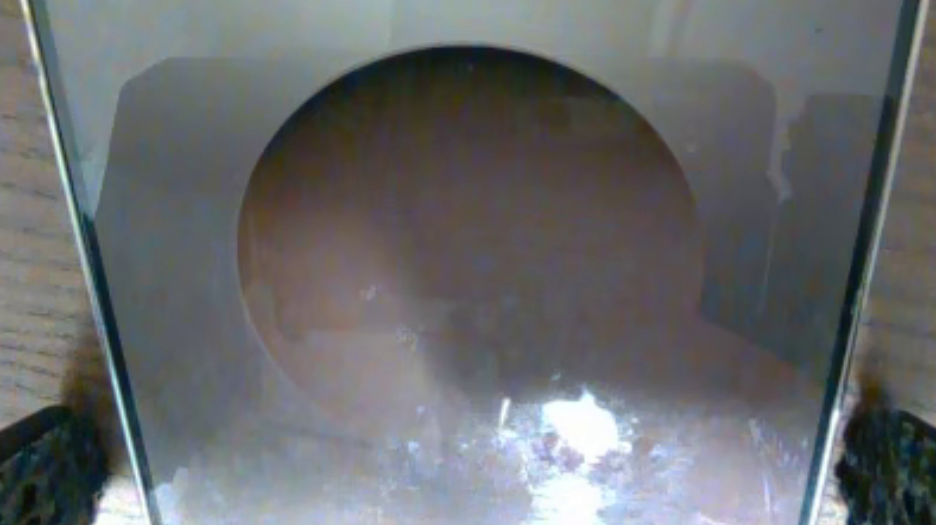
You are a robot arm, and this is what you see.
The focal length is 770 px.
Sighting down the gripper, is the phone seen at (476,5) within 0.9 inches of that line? No
